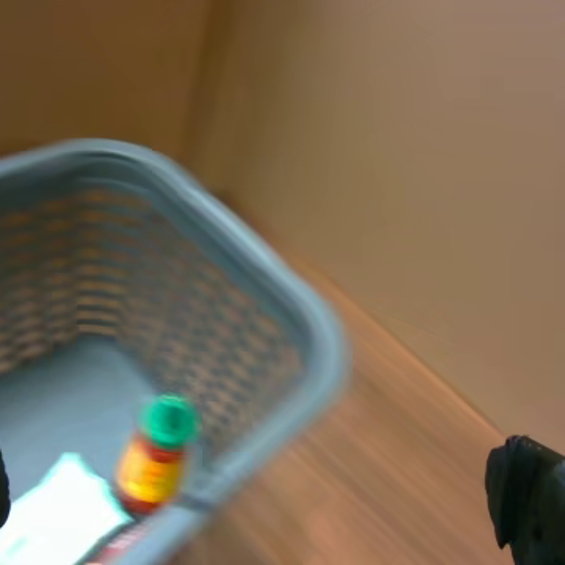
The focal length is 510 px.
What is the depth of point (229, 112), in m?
0.826
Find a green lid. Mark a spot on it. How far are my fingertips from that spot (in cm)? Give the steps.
Where the fingertips would meet: pixel (248, 463), depth ≈ 9.5 cm
Green lid: pixel (170, 413), depth ≈ 40.8 cm
Ahead = object depth − fingertip depth = 40.8 − 9.5 = 31.3 cm
Right of the fingertips ≈ -6.6 cm
Down from the fingertips ≈ 7.0 cm
Straight-line distance = √(ahead² + right² + down²) = √(31.3² + (-6.6)² + 7.0²) = 32.7 cm
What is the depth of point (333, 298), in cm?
80.5
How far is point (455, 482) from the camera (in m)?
0.642
